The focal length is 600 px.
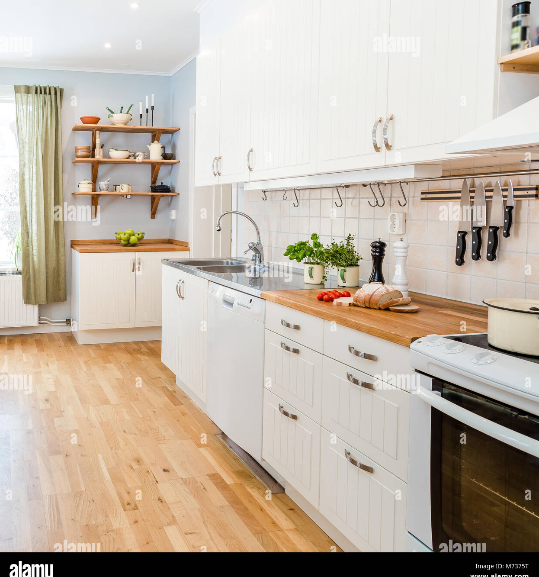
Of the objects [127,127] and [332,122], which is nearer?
[332,122]

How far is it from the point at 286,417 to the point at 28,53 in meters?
4.36

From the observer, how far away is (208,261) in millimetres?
4118

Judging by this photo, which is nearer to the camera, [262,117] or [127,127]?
[262,117]

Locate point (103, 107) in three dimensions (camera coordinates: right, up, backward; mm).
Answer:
(-1636, 1787, -5923)

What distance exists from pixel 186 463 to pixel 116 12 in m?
3.04

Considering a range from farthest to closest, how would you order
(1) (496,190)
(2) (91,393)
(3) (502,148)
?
(2) (91,393) > (1) (496,190) > (3) (502,148)

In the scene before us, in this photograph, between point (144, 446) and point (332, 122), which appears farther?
point (144, 446)

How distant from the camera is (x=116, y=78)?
5943mm

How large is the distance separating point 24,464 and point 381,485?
1.86m

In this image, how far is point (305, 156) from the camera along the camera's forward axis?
277 centimetres

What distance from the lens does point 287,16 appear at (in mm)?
2934

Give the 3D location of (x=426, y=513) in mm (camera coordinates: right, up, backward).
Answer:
(433, -620, -1652)

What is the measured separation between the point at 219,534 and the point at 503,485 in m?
1.22

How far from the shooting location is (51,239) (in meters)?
5.75

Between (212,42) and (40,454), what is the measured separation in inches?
106

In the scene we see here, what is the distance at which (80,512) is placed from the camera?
2420 millimetres

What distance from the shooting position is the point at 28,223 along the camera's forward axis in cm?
571

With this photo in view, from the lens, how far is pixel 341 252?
278 centimetres

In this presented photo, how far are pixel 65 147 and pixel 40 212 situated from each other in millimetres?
694

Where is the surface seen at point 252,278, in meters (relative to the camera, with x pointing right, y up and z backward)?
(-0.09, 0.05, -3.17)

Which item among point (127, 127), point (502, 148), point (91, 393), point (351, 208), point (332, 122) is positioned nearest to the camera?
point (502, 148)

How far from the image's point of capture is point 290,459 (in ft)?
8.02
